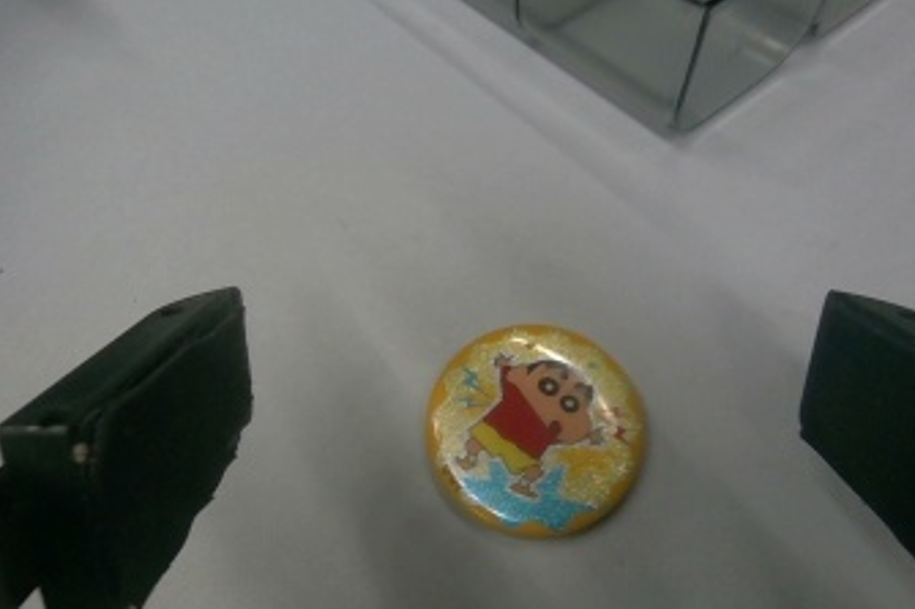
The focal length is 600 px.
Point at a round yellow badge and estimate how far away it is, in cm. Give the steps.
Pixel: (533, 405)
Edges: (430, 417), (642, 443)
Size in the image = sqrt((642 - 430)^2 + (443 - 417)^2) = 214 px
Physical size ≈ 4.3 cm
Depth = focal length * physical size / size in the image = 600 * 4.3 / 214 = 12.1 cm
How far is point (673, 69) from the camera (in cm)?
14.7
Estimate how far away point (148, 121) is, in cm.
18.7
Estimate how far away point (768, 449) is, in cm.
12.0
